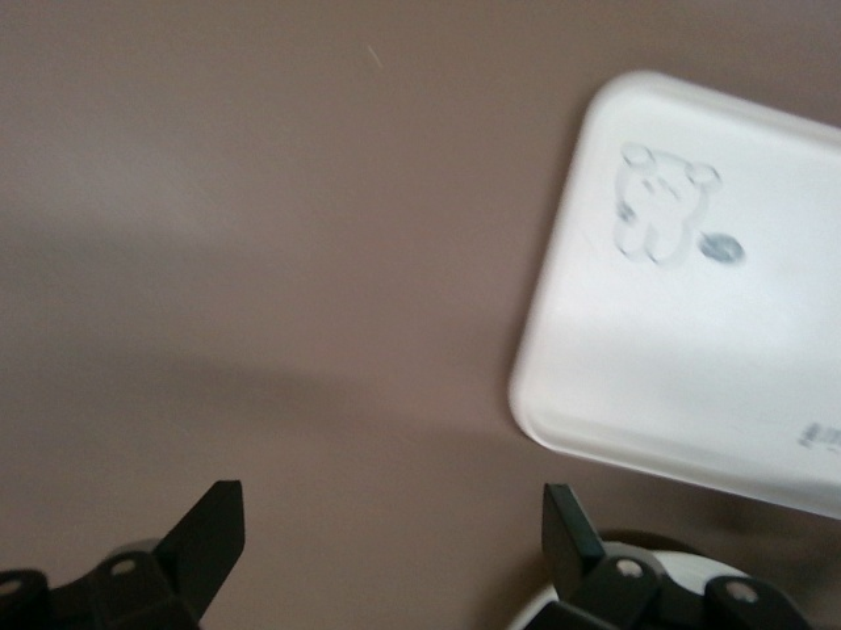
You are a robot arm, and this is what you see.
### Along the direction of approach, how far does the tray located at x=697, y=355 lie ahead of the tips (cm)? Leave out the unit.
14.1

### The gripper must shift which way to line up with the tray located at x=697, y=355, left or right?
right

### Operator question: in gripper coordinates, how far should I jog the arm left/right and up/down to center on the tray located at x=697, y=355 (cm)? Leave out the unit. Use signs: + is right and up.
[17.2, 3.0]

